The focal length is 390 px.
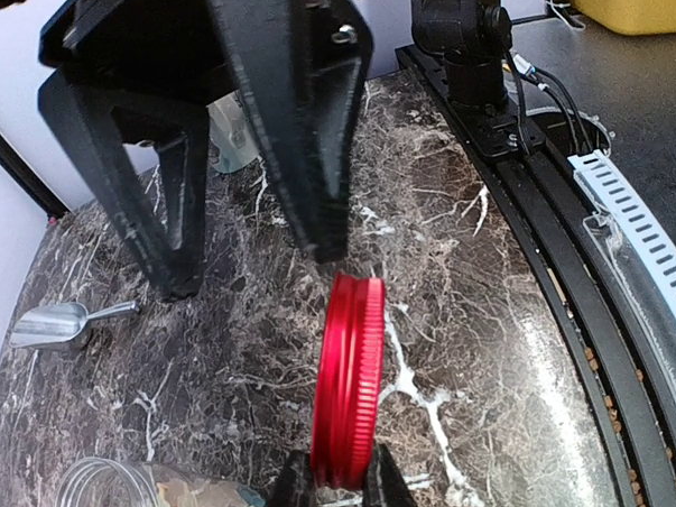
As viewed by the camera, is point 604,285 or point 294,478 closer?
point 294,478

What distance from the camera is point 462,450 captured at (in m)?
0.206

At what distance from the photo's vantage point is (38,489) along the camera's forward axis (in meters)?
0.263

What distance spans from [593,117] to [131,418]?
54.2 cm

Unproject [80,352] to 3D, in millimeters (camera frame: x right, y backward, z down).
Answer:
(-295, -362, 113)

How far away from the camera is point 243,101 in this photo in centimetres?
7.1

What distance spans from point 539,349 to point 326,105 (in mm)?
213

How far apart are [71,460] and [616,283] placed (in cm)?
50.3

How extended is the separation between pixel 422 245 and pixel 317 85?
0.220 meters

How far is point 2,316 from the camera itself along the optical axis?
473 millimetres

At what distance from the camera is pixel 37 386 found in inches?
13.87

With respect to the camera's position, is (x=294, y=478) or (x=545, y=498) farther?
(x=545, y=498)

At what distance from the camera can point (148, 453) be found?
264mm

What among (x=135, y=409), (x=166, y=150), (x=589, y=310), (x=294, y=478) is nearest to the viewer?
(x=294, y=478)

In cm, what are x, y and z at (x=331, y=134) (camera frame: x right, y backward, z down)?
(-0.2, -9.8, -3.1)

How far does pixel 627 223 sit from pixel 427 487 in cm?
25.0

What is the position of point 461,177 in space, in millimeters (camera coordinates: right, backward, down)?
(114, -338, -70)

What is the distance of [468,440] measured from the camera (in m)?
0.209

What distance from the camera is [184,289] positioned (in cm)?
10.8

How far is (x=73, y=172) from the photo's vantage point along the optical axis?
62.0cm

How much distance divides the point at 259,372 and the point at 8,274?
0.576 meters

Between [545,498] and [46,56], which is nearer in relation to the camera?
[46,56]

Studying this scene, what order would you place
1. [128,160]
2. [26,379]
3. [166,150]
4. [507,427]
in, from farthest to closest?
[26,379] > [507,427] > [166,150] > [128,160]
